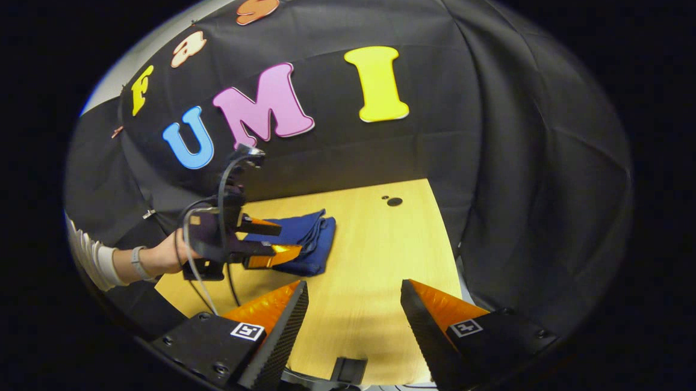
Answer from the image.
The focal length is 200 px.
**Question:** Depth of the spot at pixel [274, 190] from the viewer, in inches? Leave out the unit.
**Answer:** 30.9

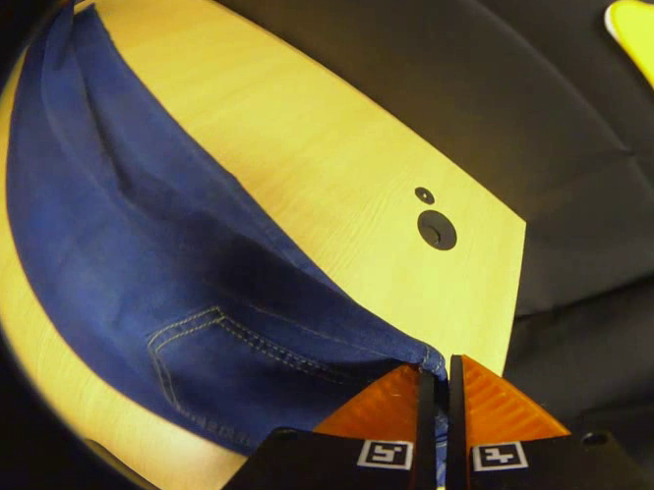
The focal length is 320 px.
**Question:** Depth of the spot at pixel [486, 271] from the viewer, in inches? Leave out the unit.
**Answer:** 13.0

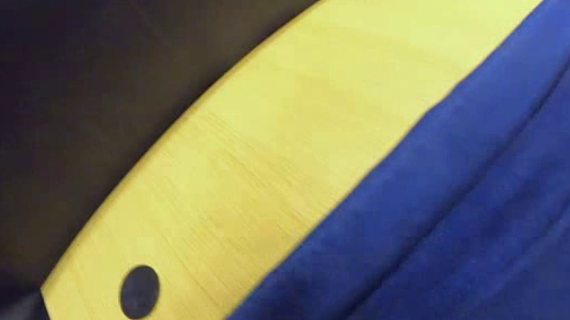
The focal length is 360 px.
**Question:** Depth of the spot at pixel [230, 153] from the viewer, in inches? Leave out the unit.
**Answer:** 10.9

